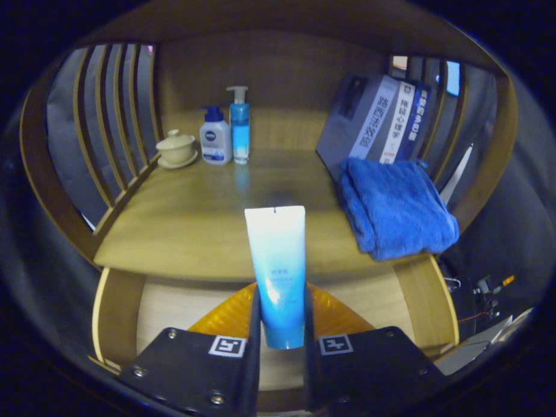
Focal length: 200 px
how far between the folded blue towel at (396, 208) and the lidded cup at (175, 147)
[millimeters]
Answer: 387
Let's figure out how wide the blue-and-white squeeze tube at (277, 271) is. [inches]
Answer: 1.2
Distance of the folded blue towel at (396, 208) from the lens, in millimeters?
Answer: 221
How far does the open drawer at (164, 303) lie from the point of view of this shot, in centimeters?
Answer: 25.5
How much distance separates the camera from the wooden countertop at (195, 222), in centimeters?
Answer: 25.1
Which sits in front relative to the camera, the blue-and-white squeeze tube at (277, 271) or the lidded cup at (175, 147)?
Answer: blue-and-white squeeze tube
